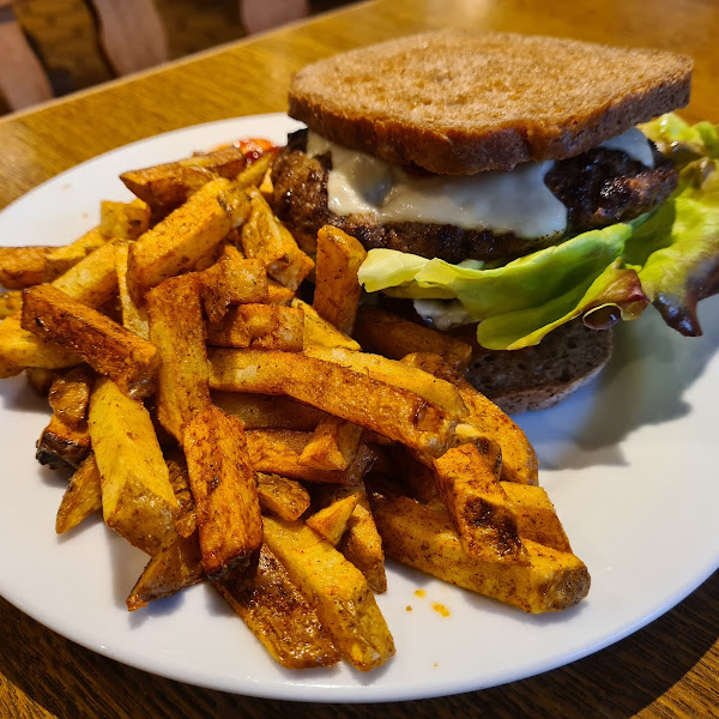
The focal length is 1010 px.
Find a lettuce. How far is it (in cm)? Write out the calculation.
Location: (586, 263)
Endpoints: (370, 291), (716, 223)
Size in the image = √((716 - 370)² + (291 - 223)²) = 353 px
Real size ≈ 10.3 cm
Depth = focal length × real size / size in the image = 1010 × 10.3 / 353 = 29.5 cm
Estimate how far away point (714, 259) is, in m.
0.308
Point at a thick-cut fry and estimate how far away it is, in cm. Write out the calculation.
Location: (336, 394)
Endpoints: (209, 354), (453, 428)
Size in the image = √((453 - 209)² + (428 - 354)²) = 255 px
Real size ≈ 6.2 cm
Depth = focal length × real size / size in the image = 1010 × 6.2 / 255 = 24.6 cm
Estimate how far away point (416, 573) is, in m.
0.249
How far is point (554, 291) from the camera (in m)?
0.301
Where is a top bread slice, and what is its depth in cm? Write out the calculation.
Location: (483, 98)
Endpoints: (289, 106), (688, 88)
Size in the image = √((688 - 289)² + (106 - 88)²) = 399 px
Real size ≈ 12.4 cm
Depth = focal length × real size / size in the image = 1010 × 12.4 / 399 = 31.4 cm
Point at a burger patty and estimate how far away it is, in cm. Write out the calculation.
Location: (571, 181)
Endpoints: (276, 210), (671, 192)
Size in the image = √((671 - 276)² + (210 - 192)²) = 395 px
Real size ≈ 11.9 cm
Depth = focal length × real size / size in the image = 1010 × 11.9 / 395 = 30.4 cm
